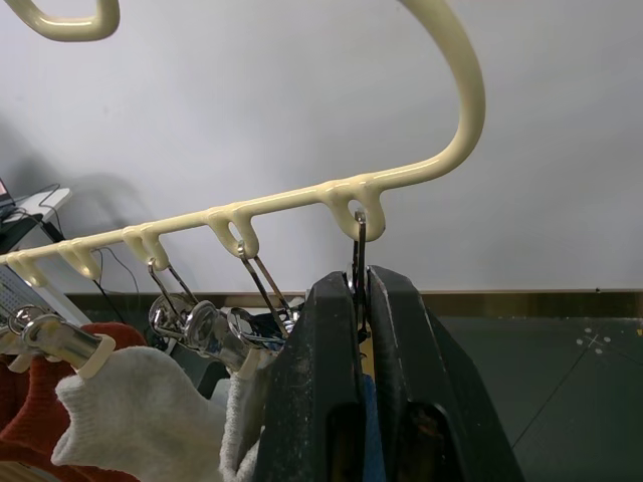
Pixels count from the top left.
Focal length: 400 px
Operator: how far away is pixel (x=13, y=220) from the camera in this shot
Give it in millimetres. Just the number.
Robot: 1011
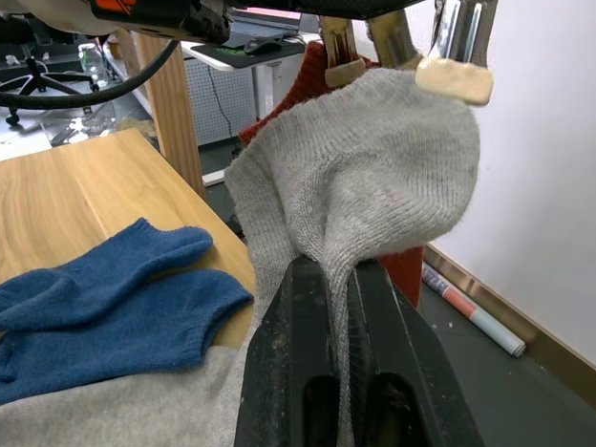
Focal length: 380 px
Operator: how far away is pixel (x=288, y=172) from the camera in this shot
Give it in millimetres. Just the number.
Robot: 100
